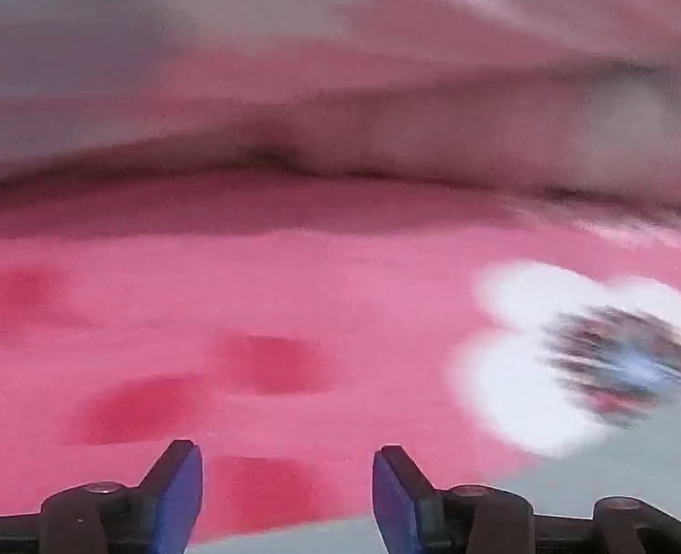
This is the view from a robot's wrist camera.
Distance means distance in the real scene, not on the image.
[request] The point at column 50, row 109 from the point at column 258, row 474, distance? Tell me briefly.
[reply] Approximately 23 cm.
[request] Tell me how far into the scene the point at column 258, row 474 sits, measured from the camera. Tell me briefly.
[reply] I'd say 26 cm.
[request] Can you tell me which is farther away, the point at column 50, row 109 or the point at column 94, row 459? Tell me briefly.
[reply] Probably the point at column 50, row 109.
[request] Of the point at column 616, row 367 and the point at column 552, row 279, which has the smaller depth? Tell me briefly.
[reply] Pretty sure it's the point at column 616, row 367.
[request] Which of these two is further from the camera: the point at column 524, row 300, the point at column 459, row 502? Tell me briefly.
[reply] I think the point at column 524, row 300.
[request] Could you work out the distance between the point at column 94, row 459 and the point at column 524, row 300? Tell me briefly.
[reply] That's roughly 29 cm.
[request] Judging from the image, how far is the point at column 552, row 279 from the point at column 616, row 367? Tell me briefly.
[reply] About 9 cm.
